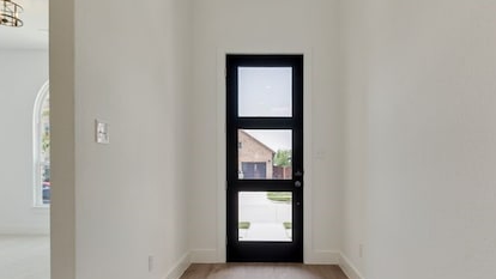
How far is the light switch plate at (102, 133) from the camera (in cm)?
197.1
